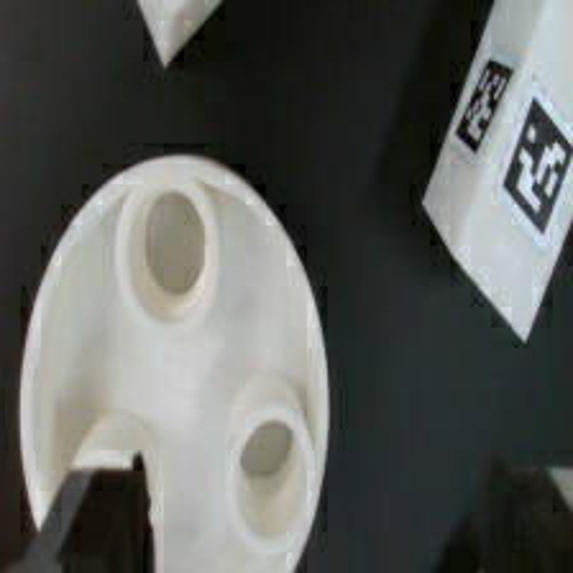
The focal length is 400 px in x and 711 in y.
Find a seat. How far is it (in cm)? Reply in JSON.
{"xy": [167, 359], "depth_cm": 15.3}
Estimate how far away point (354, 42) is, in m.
0.162
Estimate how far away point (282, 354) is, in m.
0.159
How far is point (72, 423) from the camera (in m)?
0.147
